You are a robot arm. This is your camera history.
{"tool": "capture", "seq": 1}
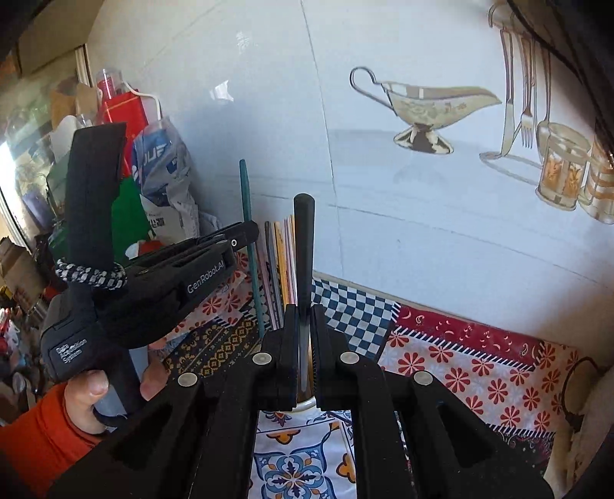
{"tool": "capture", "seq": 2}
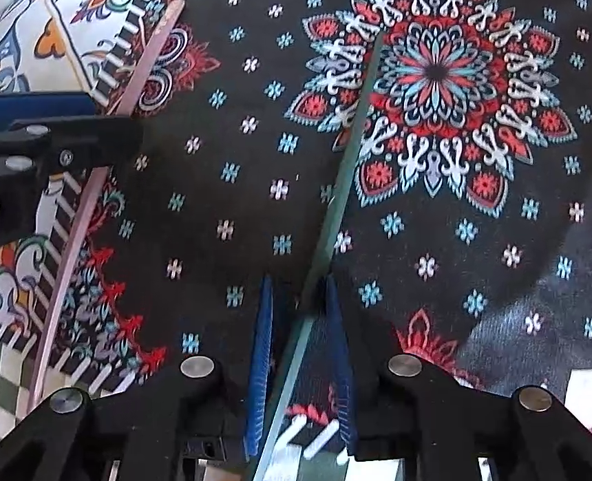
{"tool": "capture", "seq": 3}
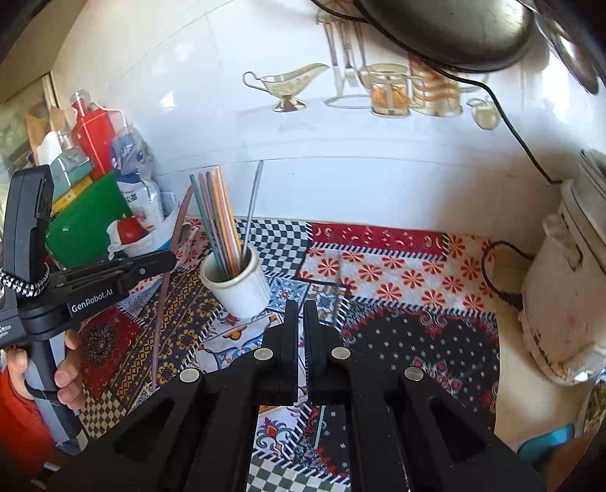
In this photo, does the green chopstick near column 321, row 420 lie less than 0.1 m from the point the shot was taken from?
No
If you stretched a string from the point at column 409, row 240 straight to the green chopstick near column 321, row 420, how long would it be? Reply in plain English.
Estimated: 0.309 m.
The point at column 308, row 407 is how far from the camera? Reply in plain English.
Roughly 0.243 m from the viewpoint.
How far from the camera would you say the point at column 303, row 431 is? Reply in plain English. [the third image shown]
I'd estimate 0.220 m.
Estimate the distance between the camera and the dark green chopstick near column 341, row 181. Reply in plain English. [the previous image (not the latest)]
It's roughly 0.137 m from the lens.
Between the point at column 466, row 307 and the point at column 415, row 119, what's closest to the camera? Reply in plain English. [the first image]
The nearer one is the point at column 415, row 119.
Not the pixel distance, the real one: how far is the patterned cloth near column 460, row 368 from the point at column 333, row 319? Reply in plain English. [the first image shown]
Around 0.214 m, point to point.
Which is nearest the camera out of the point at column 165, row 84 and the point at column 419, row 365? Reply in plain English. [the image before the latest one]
The point at column 419, row 365 is the nearer one.
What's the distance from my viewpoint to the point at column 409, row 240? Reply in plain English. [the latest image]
The point at column 409, row 240 sits about 0.366 m away.
